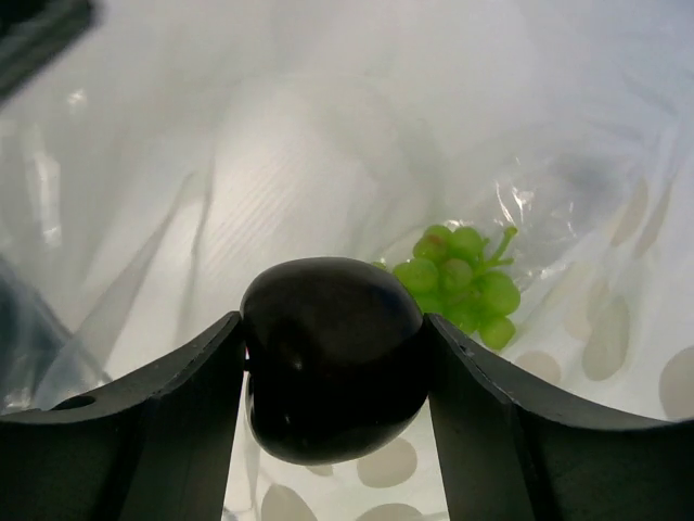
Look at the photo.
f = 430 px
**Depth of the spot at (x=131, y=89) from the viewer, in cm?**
30.5

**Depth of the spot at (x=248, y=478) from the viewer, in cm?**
27.4

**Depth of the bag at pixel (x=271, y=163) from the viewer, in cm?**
28.0

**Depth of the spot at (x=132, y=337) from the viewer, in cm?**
29.5

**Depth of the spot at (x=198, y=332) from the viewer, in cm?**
28.5

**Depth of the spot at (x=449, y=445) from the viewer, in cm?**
11.4

